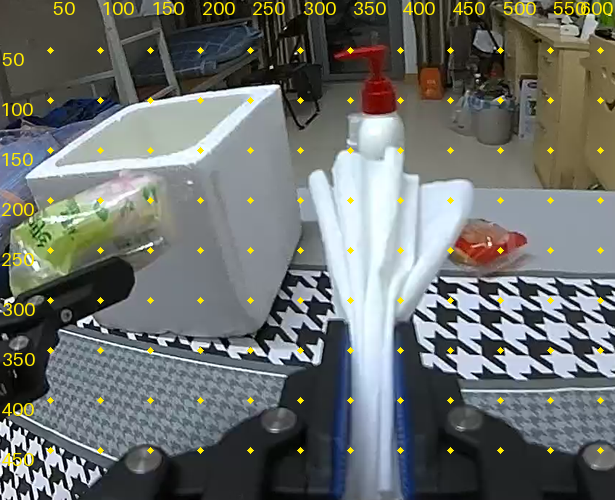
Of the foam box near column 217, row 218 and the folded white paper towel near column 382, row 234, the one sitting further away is the foam box.
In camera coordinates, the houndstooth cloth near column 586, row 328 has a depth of 29.9 cm.
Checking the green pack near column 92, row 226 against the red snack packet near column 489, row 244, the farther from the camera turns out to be the red snack packet.
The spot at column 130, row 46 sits 312.6 cm from the camera.
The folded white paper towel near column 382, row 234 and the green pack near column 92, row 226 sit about 11.5 cm from each other.
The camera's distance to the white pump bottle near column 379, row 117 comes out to 32.7 cm.
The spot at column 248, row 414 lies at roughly 29.7 cm from the camera.
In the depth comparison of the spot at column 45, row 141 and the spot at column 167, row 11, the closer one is the spot at column 45, row 141.
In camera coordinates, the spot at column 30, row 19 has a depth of 215.3 cm.
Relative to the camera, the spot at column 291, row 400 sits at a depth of 9.0 cm.
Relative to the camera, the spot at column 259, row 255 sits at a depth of 35.6 cm.
